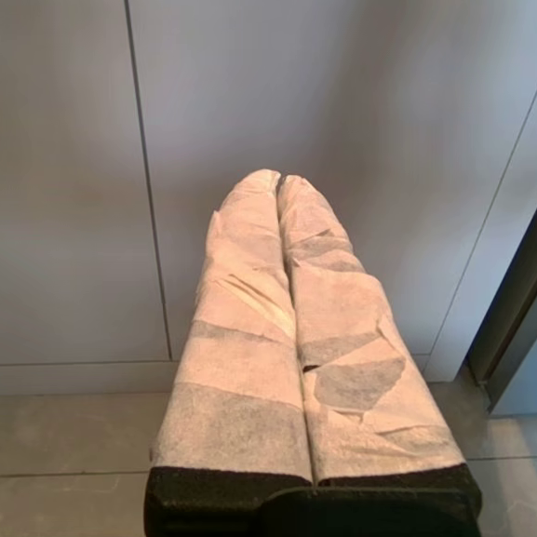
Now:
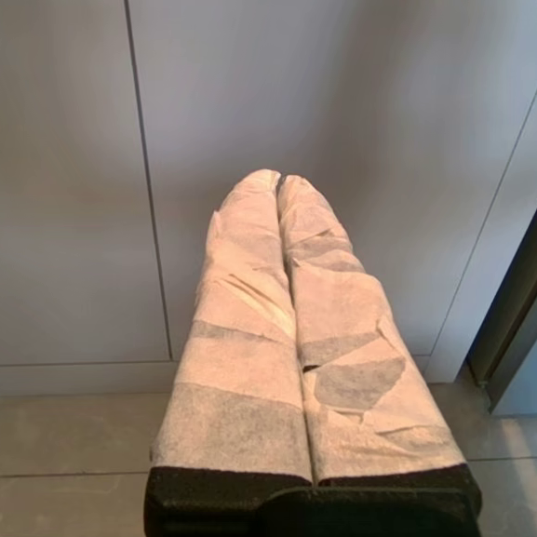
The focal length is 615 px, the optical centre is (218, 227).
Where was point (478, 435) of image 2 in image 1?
[478, 434]
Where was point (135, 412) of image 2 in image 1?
[134, 412]
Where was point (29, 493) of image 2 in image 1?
[28, 493]
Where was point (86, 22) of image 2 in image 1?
[85, 22]
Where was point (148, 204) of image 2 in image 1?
[147, 204]
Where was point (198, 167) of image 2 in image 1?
[198, 167]
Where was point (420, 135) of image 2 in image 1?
[420, 135]
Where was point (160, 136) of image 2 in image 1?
[160, 136]
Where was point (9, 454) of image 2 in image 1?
[9, 454]
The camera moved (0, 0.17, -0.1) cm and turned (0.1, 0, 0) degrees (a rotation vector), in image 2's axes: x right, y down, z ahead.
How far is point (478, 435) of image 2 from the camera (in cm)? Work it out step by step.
In image 1: (478, 434)
Lens distortion: small
Without the rotation = (478, 434) rotated by (-0.1, 0, 0) degrees = (478, 435)
Disparity in x = 478 - 478 = 0 px, too small to triangulate
Depth by eye ~ 110.4 cm
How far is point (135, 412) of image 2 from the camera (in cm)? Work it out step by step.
In image 1: (134, 412)
Lens distortion: small
Without the rotation = (134, 412) rotated by (-0.1, 0, 0) degrees = (134, 413)
Disparity in x = 134 - 135 = -1 px, too small to triangulate
Depth by eye ~ 115.0 cm
